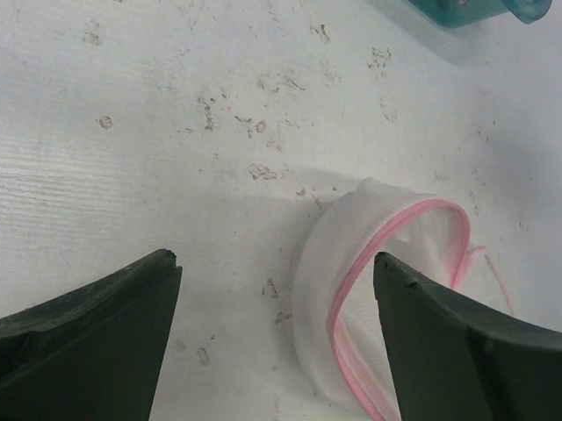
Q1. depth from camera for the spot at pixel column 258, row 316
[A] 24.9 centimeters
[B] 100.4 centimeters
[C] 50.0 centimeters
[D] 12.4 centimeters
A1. [A] 24.9 centimeters

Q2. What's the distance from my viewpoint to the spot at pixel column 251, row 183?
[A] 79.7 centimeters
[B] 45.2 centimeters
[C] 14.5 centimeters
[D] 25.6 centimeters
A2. [D] 25.6 centimeters

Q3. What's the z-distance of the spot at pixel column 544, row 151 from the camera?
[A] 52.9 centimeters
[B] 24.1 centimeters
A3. [A] 52.9 centimeters

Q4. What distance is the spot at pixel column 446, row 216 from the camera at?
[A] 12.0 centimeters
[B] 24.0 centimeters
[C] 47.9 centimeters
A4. [B] 24.0 centimeters

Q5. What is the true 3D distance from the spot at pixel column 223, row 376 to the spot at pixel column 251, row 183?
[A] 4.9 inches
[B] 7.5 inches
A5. [A] 4.9 inches

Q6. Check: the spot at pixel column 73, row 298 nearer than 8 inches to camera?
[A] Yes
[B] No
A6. [A] Yes

